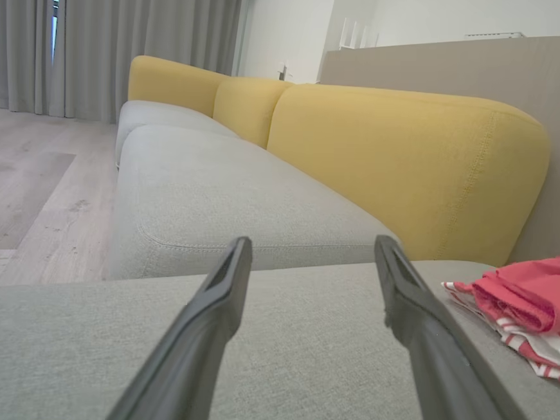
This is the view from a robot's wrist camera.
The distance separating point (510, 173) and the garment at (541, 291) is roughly 18 in.
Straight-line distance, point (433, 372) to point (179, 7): 145 in.
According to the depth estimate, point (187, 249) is 18 in from the camera.
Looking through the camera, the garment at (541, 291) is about 11 in away.
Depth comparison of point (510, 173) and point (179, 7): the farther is point (179, 7).
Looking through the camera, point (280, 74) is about 89 in away.
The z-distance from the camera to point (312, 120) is 47 in.
